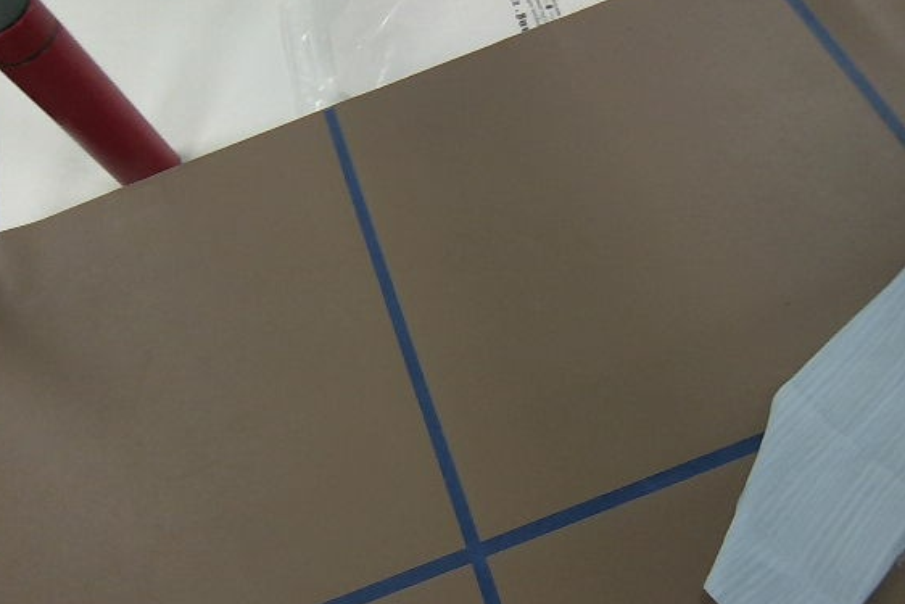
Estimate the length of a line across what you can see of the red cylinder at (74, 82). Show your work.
Actual span: about 5.5 cm
Edge pixels: (43, 111), (96, 63)
Apparent span = sqrt((96 - 43)^2 + (111 - 63)^2) = 72 px
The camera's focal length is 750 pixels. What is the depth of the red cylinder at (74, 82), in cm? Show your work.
Distance from the camera = focal length * actual span / apparent span = 750 * 5.5 / 72 = 57.3 cm
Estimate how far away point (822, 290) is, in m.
0.511
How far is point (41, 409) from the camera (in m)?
0.579
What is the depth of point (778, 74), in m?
0.587
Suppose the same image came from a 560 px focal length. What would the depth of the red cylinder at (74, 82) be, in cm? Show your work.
Distance from the camera = focal length * actual span / apparent span = 560 * 5.5 / 72 = 42.8 cm
